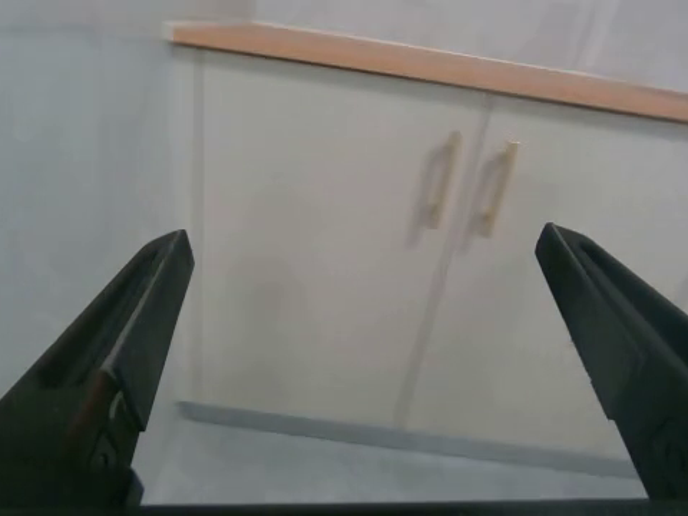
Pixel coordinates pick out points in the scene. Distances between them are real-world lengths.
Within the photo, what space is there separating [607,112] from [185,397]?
87.3cm

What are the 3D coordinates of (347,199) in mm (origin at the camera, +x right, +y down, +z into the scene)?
(6, -90, 727)

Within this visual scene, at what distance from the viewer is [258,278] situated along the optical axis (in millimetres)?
792

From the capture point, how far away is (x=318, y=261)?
2.552 ft

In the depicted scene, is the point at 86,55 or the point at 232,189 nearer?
the point at 86,55

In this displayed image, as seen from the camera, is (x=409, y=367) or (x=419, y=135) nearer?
(x=419, y=135)

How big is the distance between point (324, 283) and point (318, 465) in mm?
422

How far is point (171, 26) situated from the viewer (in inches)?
24.36

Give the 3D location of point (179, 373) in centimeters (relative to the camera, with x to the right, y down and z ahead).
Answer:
(-31.1, 21.8, 87.9)

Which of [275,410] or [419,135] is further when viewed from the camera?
[275,410]

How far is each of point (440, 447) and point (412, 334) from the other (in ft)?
1.10

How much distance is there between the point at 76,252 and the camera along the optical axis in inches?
19.02

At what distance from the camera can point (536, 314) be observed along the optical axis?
2.715 feet

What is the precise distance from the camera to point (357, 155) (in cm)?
69.4

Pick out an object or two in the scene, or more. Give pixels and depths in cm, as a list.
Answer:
- double cabinet doors (463,187): 71.7 cm

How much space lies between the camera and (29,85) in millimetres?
387

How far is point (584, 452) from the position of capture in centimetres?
99.7

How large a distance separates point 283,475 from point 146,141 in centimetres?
69.0
